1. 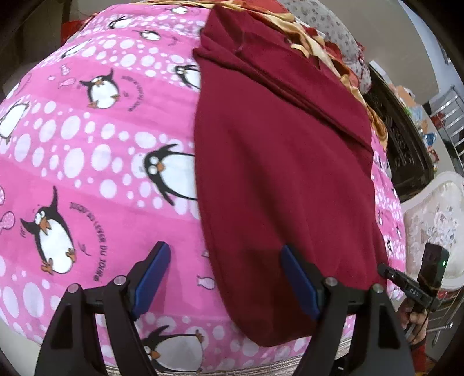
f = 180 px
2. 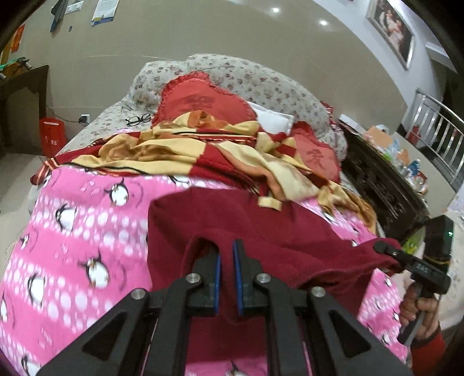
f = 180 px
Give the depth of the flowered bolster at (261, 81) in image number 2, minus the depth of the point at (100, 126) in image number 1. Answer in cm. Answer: 61.2 cm
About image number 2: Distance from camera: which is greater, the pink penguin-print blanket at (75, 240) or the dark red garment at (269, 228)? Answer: The dark red garment
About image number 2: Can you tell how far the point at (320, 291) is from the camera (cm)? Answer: 6.3 cm
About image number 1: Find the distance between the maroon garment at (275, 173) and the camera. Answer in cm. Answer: 14.4 cm
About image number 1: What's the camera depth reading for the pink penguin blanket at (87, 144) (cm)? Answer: 10.6 cm
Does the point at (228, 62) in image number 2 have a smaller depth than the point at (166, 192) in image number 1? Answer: No
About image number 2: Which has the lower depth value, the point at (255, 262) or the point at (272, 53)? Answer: The point at (255, 262)
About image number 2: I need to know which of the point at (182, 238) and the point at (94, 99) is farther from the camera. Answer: The point at (94, 99)
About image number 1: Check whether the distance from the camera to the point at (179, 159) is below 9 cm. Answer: No
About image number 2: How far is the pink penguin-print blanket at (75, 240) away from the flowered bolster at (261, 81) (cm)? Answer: 92.8 cm
